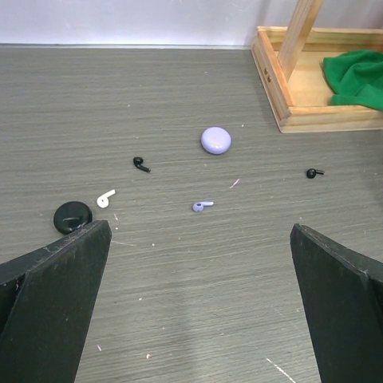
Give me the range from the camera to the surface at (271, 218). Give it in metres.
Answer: Roughly 0.465 m from the viewpoint.
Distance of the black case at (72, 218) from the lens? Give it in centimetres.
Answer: That's 41.4 cm.
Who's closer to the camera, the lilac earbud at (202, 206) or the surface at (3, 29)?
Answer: The lilac earbud at (202, 206) is in front.
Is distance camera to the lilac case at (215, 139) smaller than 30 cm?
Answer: No
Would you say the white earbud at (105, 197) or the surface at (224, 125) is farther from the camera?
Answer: The surface at (224, 125).
